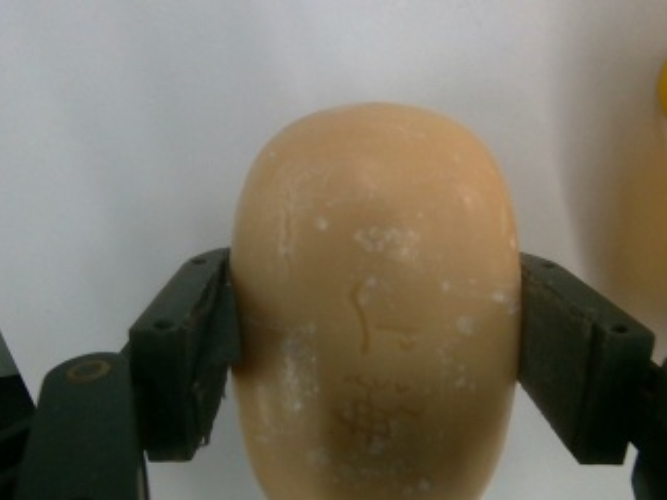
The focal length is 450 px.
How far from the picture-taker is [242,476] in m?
0.16

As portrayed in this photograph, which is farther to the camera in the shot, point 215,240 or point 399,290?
point 215,240

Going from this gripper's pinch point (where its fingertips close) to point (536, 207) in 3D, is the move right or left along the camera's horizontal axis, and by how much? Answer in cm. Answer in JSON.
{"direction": "right", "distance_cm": 5.4}

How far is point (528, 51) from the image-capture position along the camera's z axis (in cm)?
12.7

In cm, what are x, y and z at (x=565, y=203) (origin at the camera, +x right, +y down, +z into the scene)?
(6.9, -1.4, 13.6)

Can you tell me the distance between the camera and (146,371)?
65 mm

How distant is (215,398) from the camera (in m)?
0.08

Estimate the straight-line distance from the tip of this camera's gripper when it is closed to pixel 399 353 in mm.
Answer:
41

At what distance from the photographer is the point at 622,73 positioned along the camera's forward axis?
0.419 feet

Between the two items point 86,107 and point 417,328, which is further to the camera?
point 86,107

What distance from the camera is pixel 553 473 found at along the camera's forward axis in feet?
0.52

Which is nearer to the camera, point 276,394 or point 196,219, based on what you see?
point 276,394

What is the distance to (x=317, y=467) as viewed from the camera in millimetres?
78

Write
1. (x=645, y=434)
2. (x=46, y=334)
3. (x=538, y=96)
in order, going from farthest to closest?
(x=46, y=334) → (x=538, y=96) → (x=645, y=434)

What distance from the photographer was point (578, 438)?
7.2 cm

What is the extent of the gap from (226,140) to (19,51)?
0.07 metres

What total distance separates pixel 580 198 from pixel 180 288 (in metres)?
0.12

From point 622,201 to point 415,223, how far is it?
0.320 feet

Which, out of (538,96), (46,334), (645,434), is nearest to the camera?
(645,434)

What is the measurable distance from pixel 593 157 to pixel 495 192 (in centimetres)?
7.3

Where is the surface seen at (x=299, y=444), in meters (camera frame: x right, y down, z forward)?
(-0.006, 0.034, 0.078)

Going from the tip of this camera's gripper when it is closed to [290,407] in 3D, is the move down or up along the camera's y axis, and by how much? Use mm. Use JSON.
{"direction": "down", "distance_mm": 20}

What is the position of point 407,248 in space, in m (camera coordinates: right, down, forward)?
(0.012, 0.000, 0.071)

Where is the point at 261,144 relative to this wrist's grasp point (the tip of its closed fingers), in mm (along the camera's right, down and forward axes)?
(-28, -38, 23)

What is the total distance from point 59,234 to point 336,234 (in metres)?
0.12

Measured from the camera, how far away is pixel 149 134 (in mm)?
137
